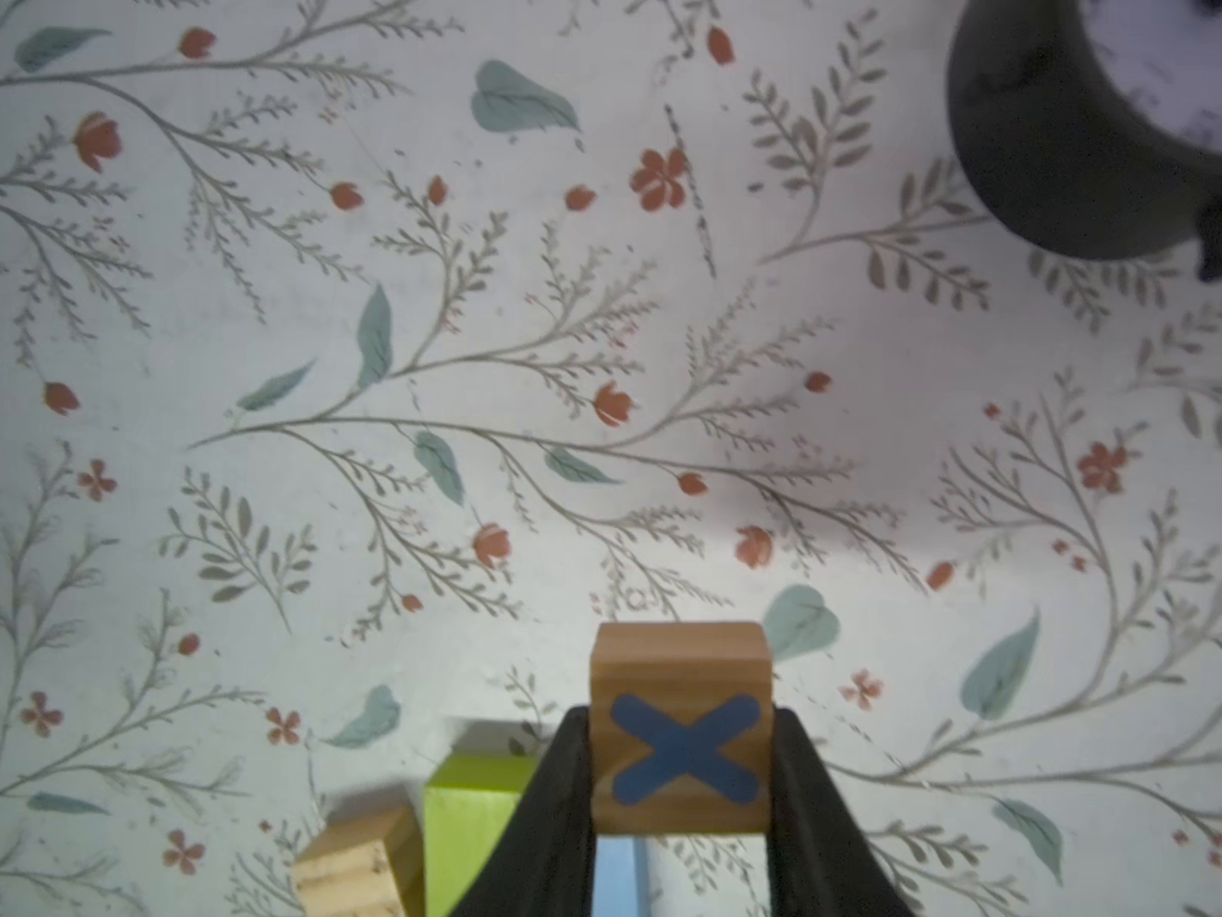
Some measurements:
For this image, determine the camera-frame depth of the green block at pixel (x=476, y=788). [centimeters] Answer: 14.4
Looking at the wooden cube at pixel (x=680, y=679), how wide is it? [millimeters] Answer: 30
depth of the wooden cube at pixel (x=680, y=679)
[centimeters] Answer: 8.3
